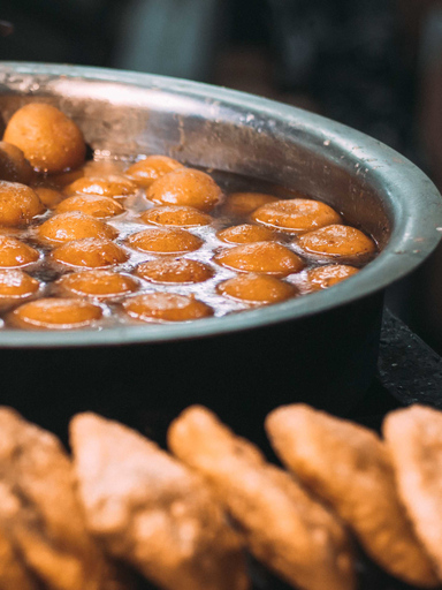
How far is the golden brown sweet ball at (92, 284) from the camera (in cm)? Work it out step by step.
Edges: (56, 284), (139, 284)
Physical size ≈ 4.1 cm
Apparent size = 139 - 56 = 83 px
Focal length ≈ 2590 px
Depth = focal length * physical size / apparent size = 2590 * 4.1 / 83 = 127.9 cm
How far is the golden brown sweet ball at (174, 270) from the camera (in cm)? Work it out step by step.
Edges: (134, 270), (214, 270)
Physical size ≈ 4.0 cm
Apparent size = 214 - 134 = 80 px
Depth = focal length * physical size / apparent size = 2590 * 4.0 / 80 = 129.5 cm
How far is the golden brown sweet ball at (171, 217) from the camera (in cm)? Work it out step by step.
Edges: (141, 215), (211, 218)
Physical size ≈ 3.7 cm
Apparent size = sqrt((211 - 141)^2 + (218 - 215)^2) = 70 px
Depth = focal length * physical size / apparent size = 2590 * 3.7 / 70 = 136.9 cm
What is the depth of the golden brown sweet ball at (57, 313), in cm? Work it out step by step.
Edges: (12, 313), (102, 313)
Physical size ≈ 4.4 cm
Apparent size = 102 - 12 = 90 px
Depth = focal length * physical size / apparent size = 2590 * 4.4 / 90 = 126.6 cm
